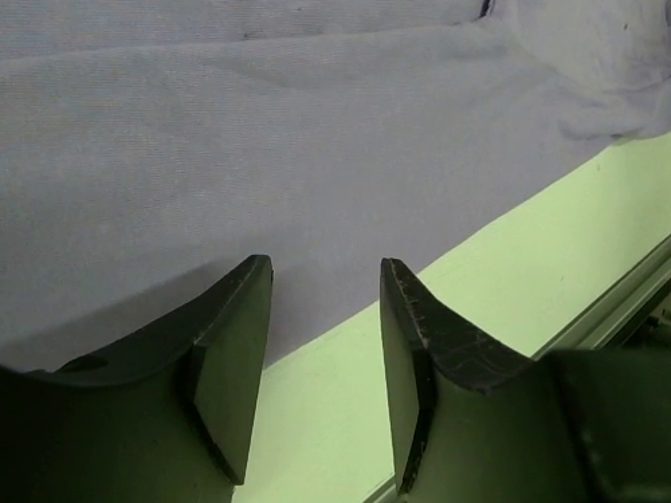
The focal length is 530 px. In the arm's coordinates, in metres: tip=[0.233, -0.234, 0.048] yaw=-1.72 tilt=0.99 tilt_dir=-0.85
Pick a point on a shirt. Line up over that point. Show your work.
Shirt: at (259, 86)
Where the gripper would land: (253, 247)
Offset right in the picture ≈ 0.002 m
Offset up in the picture ≈ 0.051 m
Picture right, in the arm's axes = (cos(yaw), sin(yaw)) = (cos(-1.72), sin(-1.72)) = (-0.149, -0.989)
Picture up, in the arm's axes = (-sin(yaw), cos(yaw)) = (0.989, -0.149)
Move = offset right * picture right + offset up * picture up = 0.002 * (-0.149, -0.989) + 0.051 * (0.989, -0.149) = (0.050, -0.010) m
New position = tip + move = (0.233, -0.234) + (0.050, -0.010) = (0.283, -0.244) m
Length of the move = sqrt(0.050^2 + (-0.010)^2) = 0.051 m
Lined up to begin with (within 0.02 m)? 0.051 >= 0.02, so no
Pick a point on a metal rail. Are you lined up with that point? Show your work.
Metal rail: at (622, 299)
Where the gripper would land: (253, 247)
Offset right in the picture ≈ 0.365 m
Offset up in the picture ≈ -0.113 m
Picture right, in the arm's axes = (cos(yaw), sin(yaw)) = (cos(-1.72), sin(-1.72)) = (-0.149, -0.989)
Picture up, in the arm's axes = (-sin(yaw), cos(yaw)) = (0.989, -0.149)
Move = offset right * picture right + offset up * picture up = 0.365 * (-0.149, -0.989) + (-0.113) * (0.989, -0.149) = (-0.166, -0.344) m
New position = tip + move = (0.233, -0.234) + (-0.166, -0.344) = (0.067, -0.578) m
Length of the move = sqrt((-0.166)^2 + (-0.344)^2) = 0.382 m
Lined up (within 0.02 m)? 0.382 >= 0.02, so no
